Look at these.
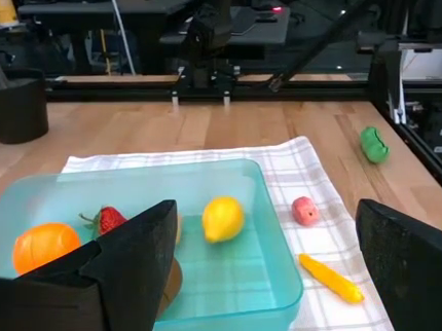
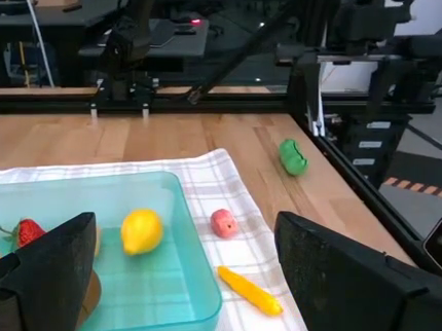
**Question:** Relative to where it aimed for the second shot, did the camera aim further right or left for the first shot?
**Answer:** left

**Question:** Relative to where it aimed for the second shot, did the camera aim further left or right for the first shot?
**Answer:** left

